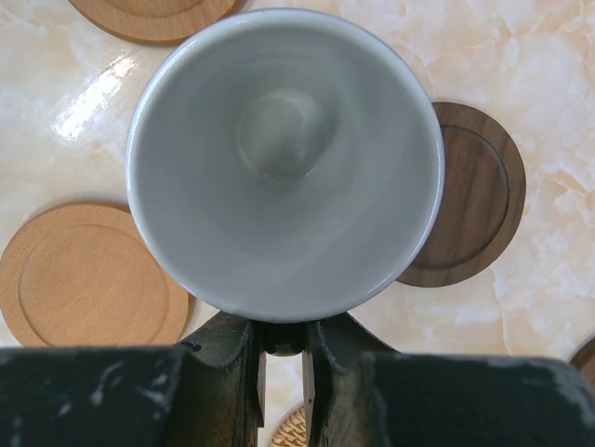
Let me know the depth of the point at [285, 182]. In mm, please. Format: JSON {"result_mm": 134}
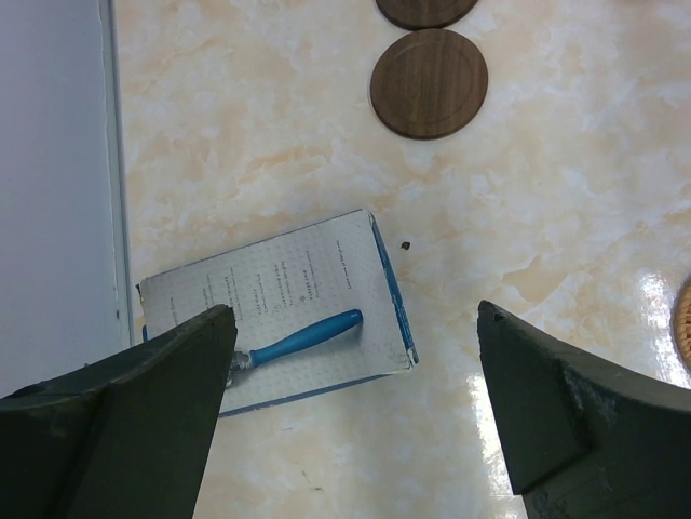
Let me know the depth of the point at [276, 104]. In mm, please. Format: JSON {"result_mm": 357}
